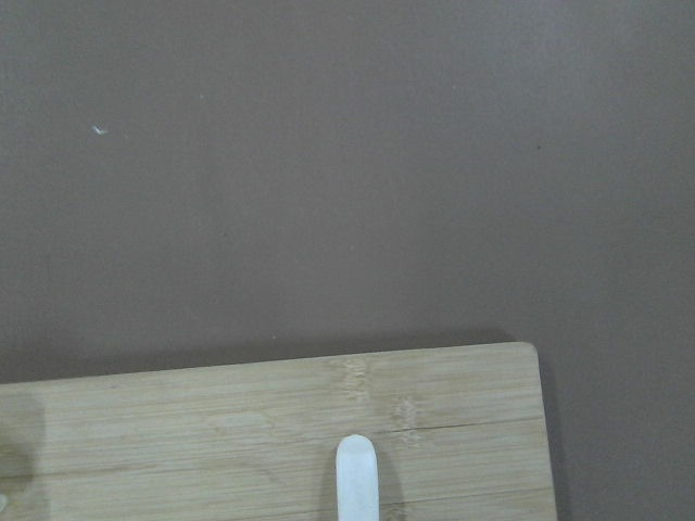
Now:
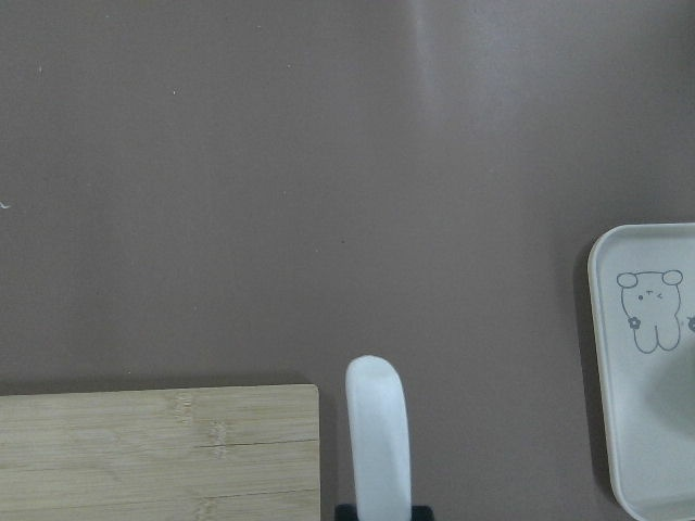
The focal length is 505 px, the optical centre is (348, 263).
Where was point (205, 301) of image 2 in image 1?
[363, 237]
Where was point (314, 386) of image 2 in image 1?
[529, 345]
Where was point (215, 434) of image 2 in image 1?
[401, 415]
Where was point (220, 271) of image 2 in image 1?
[379, 197]
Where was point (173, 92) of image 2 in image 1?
out of view
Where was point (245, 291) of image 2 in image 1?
[415, 221]
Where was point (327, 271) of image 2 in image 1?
[521, 188]
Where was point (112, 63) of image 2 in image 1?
out of view
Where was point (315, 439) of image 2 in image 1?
[539, 416]
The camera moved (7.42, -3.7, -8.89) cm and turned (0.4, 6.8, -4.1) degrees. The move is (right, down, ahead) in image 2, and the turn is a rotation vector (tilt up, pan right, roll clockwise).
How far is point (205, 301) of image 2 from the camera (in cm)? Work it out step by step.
Same point in image 1: (363, 237)
Lens distortion: small
Corrected for the turn = (363, 237) rotated by (-0.4, -6.8, 4.1) degrees = (305, 239)
Shift in x = 305 - 205 = 100 px
Pixels from centre = 305 - 348 = -43 px
Depth = (focal length * move right - pixels from centre * move ahead) / shift = (505 * 7.42 - (-43) * (-8.89)) / 100 = (3747.1 - 382.27) / 100 = 3364.83 / 100 = 33.6 cm
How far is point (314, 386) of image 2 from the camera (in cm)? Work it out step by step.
Same point in image 1: (529, 345)
Lens distortion: small
Corrected for the turn = (529, 345) rotated by (-0.4, -6.8, 4.1) degrees = (458, 356)
Shift in x = 458 - 314 = 144 px
Pixels from centre = 458 - 348 = 110 px
Depth = (focal length * move right - pixels from centre * move ahead) / shift = (505 * 7.42 - 110 * (-8.89)) / 144 = (3747.1 - (-977.9)) / 144 = 4725 / 144 = 32.8 cm
